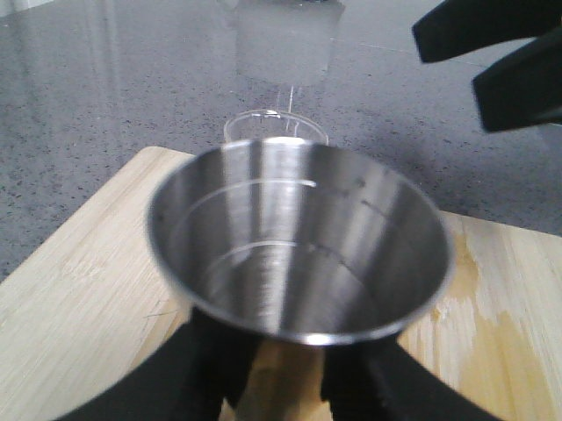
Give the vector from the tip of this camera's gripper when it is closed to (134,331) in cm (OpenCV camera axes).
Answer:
(-5.9, 2.3, 5.9)

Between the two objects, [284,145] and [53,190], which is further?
[53,190]

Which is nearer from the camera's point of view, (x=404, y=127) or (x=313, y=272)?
(x=313, y=272)

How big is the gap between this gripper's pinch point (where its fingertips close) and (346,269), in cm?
3.4

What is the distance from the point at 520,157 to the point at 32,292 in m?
0.388

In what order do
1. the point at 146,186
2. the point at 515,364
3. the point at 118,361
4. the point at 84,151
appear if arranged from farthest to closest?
the point at 84,151, the point at 146,186, the point at 515,364, the point at 118,361

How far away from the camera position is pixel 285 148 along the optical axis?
0.278 feet

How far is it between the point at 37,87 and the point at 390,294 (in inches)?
15.55

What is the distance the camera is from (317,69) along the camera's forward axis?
51.3 centimetres

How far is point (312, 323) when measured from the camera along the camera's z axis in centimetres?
9.3

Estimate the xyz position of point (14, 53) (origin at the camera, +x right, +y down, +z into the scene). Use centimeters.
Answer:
(-26.5, -13.9, 43.3)

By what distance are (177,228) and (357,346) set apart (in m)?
0.036

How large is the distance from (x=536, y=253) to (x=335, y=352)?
23.4 cm

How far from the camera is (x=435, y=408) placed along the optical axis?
0.065 m

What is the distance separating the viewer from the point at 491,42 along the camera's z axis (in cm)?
22.4

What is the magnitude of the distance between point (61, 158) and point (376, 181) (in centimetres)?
27.2

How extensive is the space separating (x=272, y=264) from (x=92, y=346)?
111mm

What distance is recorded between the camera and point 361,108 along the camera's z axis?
43.8cm

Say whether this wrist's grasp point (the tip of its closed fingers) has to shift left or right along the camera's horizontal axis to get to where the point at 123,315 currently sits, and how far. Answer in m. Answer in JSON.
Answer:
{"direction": "left", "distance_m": 0.065}

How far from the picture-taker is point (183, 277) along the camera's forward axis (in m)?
0.079

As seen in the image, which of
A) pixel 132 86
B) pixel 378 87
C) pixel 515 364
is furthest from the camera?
pixel 378 87

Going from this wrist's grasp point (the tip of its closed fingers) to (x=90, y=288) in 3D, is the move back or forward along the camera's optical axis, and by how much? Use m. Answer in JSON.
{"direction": "forward", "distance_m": 0.073}

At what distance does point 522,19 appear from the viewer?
21.7cm

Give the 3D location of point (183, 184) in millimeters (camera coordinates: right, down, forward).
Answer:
(-17, -1, 75)

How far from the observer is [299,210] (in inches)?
3.62

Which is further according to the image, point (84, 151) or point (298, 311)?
point (84, 151)

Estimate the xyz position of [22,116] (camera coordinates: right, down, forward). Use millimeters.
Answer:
(-200, -59, 337)
